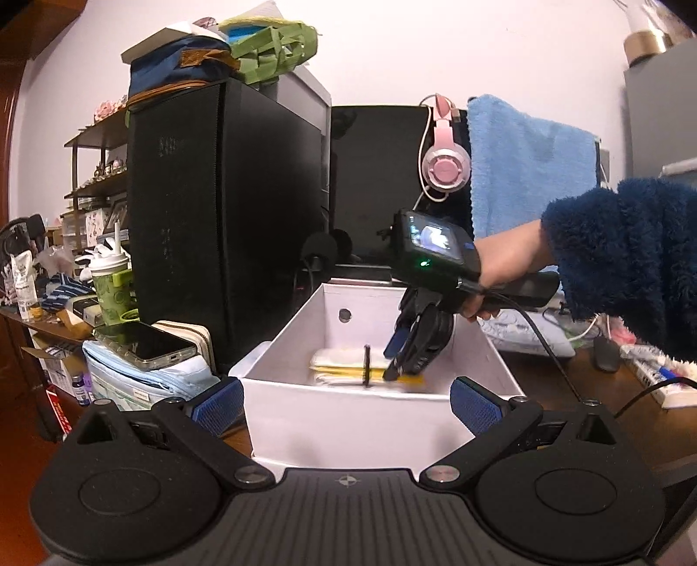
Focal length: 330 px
Q1. What's farther from the viewpoint: the bag at pixel (344, 361) or the phone at pixel (148, 344)?
A1. The bag is the farther one.

Q2. Of the two, the spot at pixel (161, 219) and the green cup at pixel (111, 287), which one is farther back?
A2. I'd go with the green cup at pixel (111, 287).

Q3. Can you tell how far the blue towel at pixel (522, 166) is from the camera?
A3. Maybe 54.2 cm.

Q4. what's the real distance the blue towel at pixel (522, 166) to the phone at pixel (148, 344)
A4. Close to 70.3 cm.

Q5. Let me check the distance from the black computer tower at pixel (226, 209) to the green cup at pixel (111, 287).
A5. They're about 31.5 cm apart.

Q6. Roughly how far is the spot at pixel (350, 120) from the box at pixel (349, 417) in the actual scene?
A6. Best guess: 59.6 cm.

Q7. The black computer tower at pixel (226, 209) farther than the box at pixel (349, 417) by?
A7. by 14.5 cm

